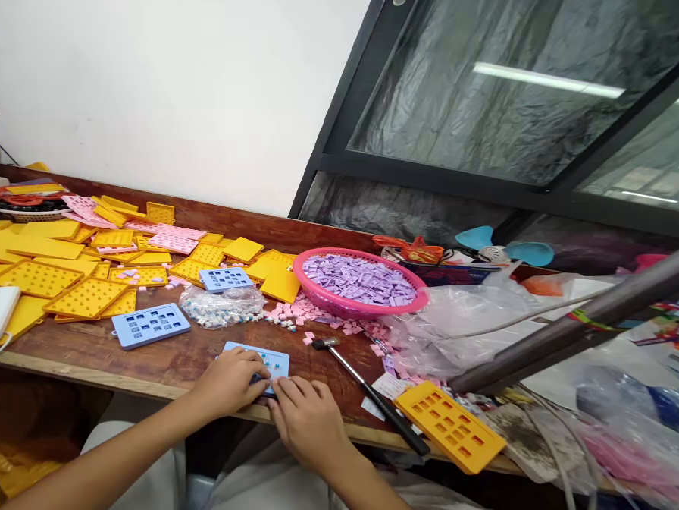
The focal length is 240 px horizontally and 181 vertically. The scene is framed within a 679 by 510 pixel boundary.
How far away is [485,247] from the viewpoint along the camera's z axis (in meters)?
0.997

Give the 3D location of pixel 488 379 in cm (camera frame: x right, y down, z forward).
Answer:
(25.6, 30.5, 55.2)

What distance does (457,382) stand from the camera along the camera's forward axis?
57.5 cm

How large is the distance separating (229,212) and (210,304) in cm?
48.6

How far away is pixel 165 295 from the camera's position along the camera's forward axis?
490mm

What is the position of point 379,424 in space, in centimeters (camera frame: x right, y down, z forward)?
(6.0, 36.5, 42.4)

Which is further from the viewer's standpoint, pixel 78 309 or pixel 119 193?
pixel 119 193

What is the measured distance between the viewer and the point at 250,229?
0.859 m

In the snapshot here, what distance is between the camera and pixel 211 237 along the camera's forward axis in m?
0.801

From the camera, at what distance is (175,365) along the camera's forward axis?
0.348m

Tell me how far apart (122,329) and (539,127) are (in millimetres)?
1386

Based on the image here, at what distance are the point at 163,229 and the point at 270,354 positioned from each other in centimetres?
67.8

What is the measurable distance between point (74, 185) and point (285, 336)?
1.005 metres

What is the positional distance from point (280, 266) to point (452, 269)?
1.750 feet

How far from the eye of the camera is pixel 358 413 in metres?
0.432

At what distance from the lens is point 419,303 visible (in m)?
0.661

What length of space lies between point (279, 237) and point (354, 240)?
0.894 ft

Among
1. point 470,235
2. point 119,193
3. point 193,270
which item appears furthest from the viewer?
point 470,235

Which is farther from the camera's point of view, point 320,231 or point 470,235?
point 470,235

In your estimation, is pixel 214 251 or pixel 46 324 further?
pixel 214 251

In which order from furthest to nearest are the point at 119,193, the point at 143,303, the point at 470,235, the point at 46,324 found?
the point at 470,235 → the point at 119,193 → the point at 143,303 → the point at 46,324

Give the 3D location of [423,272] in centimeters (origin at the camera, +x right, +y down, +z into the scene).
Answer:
(23.4, 6.9, 85.6)

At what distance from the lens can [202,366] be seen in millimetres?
370
